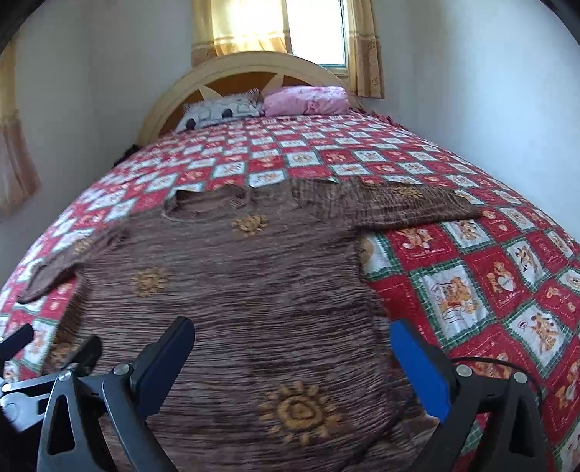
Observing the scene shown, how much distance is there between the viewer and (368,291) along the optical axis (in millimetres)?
208

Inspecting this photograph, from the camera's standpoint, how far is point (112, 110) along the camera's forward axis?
1.41 metres

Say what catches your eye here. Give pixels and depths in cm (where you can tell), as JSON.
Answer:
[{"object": "curtained window", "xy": [277, 20]}, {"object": "large sun motif", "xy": [297, 413], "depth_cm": 13.4}, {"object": "sweater", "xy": [250, 286], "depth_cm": 23.2}]

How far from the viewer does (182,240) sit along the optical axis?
1.054 ft

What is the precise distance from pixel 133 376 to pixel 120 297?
23.9cm

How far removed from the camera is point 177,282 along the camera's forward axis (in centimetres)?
25.0

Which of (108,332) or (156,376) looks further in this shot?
(108,332)

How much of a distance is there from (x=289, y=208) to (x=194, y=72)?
1.79 metres

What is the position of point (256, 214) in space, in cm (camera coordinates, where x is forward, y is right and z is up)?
(34.4, -4.9, 3.1)

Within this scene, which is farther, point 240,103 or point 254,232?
point 240,103

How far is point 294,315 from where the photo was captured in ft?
0.66

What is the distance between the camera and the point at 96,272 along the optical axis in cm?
27.3

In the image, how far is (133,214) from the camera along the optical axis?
1.339ft

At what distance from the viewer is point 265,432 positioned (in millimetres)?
122

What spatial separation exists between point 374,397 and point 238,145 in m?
0.83

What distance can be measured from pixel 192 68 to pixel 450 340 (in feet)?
6.89

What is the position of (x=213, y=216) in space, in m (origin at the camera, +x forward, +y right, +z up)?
(0.369, -0.125, 0.033)

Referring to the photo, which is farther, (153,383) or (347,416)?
(347,416)
